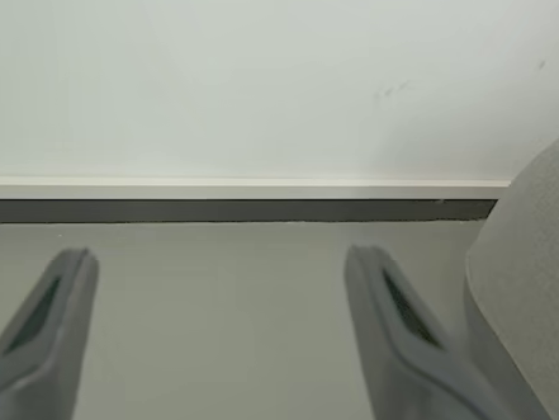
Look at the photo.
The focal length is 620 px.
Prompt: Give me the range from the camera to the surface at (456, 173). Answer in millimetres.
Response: About 866 mm.

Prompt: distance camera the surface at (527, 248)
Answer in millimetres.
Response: About 581 mm.

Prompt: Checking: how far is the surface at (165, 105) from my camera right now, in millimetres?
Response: About 659 mm.

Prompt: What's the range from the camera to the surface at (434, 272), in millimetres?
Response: About 790 mm.

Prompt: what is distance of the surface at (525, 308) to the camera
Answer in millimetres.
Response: About 583 mm.

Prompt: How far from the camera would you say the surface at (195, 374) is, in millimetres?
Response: About 610 mm.

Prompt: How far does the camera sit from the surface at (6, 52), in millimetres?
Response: About 564 mm.

